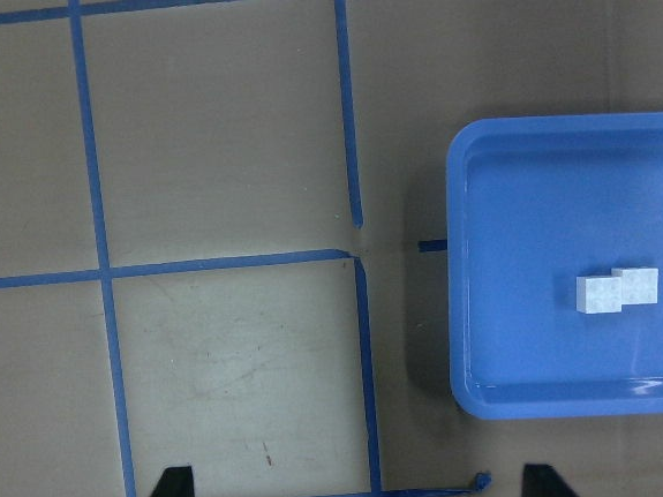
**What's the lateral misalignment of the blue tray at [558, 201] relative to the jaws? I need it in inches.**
8.2 inches to the right.

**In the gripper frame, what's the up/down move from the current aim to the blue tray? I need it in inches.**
3.7 inches up.

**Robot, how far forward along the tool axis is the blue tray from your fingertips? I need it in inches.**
13.6 inches.

